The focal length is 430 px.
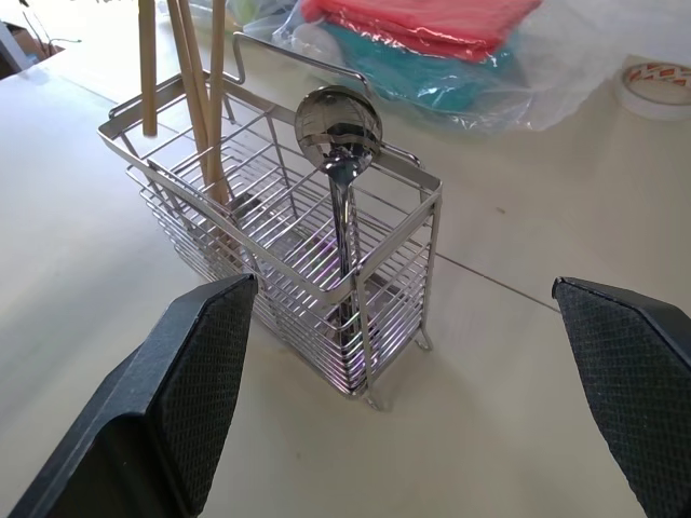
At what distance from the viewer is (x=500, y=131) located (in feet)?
1.416

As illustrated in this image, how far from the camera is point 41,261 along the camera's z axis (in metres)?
0.397

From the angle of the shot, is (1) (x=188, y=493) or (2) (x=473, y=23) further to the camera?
(2) (x=473, y=23)

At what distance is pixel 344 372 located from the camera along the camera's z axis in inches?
9.84

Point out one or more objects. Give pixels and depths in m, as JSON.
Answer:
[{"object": "metal spoon", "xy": [339, 162], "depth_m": 0.224}]

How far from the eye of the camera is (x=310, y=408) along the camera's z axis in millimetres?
282

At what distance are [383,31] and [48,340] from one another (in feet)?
1.406

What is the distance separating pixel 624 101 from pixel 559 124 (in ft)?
0.253

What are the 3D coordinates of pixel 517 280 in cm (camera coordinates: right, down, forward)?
(13.8, 1.6, 32.9)

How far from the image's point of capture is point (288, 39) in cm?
49.9

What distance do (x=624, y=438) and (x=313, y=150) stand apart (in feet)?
0.604

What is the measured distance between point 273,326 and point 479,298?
15.6 centimetres

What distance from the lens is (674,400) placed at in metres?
0.064

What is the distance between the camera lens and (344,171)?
227 mm

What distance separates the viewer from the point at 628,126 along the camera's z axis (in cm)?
43.1

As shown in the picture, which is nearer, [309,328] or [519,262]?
[309,328]

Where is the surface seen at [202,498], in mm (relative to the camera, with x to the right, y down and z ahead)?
(-22, 39, 69)

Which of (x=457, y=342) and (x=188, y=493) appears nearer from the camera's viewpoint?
(x=188, y=493)
